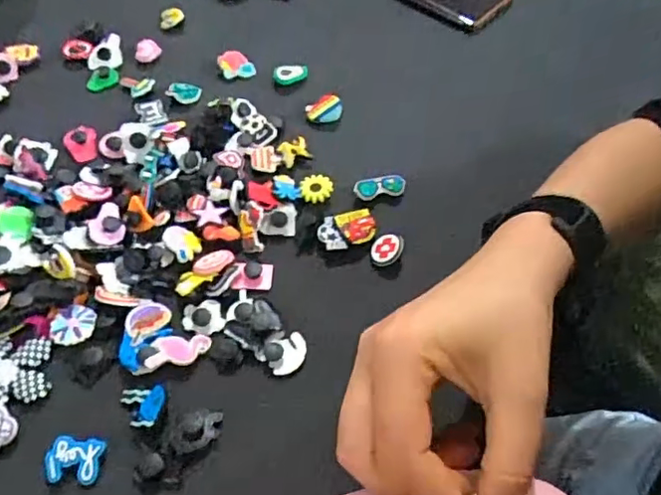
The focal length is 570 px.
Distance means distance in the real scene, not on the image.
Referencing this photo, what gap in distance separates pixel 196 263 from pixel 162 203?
0.051 metres

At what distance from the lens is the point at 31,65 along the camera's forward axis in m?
0.493

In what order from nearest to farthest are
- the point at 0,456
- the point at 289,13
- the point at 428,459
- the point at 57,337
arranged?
the point at 428,459 < the point at 0,456 < the point at 57,337 < the point at 289,13

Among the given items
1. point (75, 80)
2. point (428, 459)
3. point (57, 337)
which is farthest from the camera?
point (75, 80)

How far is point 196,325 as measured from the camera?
35.2 cm

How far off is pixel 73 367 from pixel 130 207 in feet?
0.368

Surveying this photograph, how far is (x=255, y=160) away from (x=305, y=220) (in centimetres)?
6.9

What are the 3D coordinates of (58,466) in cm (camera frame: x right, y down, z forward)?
(-14.1, 11.4, 30.2)

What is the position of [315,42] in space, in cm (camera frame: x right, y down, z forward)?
(-1.5, -20.5, 56.9)

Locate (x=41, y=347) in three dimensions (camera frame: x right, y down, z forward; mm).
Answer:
(-169, 59, 341)

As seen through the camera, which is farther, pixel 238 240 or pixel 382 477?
pixel 238 240

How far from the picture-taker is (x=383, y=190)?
16.09 inches

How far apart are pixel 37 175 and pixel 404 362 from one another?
0.310 metres

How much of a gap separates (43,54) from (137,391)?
0.330 metres

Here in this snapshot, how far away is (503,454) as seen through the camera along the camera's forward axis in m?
0.203

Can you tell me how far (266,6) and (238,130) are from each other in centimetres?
18.0

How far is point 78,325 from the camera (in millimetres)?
349

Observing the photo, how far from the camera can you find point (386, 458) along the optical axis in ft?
0.704

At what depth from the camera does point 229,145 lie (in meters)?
0.436

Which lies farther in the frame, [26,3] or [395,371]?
[26,3]

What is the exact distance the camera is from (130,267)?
0.371 meters

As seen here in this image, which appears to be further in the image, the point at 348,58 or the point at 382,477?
the point at 348,58

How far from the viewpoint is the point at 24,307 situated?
34.1 centimetres
